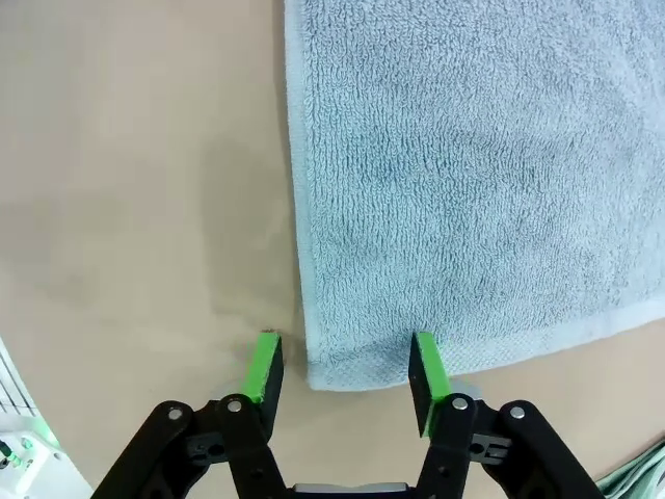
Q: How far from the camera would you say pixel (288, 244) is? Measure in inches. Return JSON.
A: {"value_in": 5.3}
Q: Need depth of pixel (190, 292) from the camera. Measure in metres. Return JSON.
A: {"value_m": 0.138}
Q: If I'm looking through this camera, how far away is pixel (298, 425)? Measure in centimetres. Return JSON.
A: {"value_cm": 16.9}
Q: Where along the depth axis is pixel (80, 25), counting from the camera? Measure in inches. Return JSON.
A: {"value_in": 3.7}
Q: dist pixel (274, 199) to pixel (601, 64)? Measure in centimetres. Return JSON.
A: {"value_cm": 15.1}
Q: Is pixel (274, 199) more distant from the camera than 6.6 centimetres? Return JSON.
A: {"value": true}
